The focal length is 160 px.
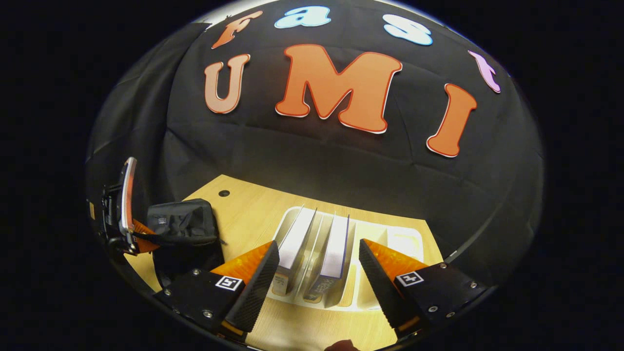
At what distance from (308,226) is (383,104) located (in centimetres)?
44.2

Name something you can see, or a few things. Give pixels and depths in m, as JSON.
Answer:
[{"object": "bookshelf", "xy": [395, 239], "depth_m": 0.317}]

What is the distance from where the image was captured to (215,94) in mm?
532

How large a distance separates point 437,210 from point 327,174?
54.5cm

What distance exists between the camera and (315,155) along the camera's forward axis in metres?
0.572

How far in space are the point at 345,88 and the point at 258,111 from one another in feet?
1.134

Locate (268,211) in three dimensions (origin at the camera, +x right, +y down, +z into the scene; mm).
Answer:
(-174, 144, 588)

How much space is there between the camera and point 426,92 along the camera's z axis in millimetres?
319

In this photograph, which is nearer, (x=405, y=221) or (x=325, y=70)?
(x=325, y=70)

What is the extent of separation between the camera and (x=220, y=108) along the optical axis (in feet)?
1.865

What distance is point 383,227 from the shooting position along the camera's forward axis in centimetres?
33.9

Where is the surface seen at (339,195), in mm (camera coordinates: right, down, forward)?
(109, 76, 643)

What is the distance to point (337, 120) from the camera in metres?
0.475

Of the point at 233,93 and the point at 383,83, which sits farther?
the point at 233,93

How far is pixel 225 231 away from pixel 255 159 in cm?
37.7

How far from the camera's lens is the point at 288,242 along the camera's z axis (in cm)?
21.4

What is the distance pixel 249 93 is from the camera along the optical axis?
0.500 metres

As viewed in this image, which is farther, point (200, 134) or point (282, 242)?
point (200, 134)
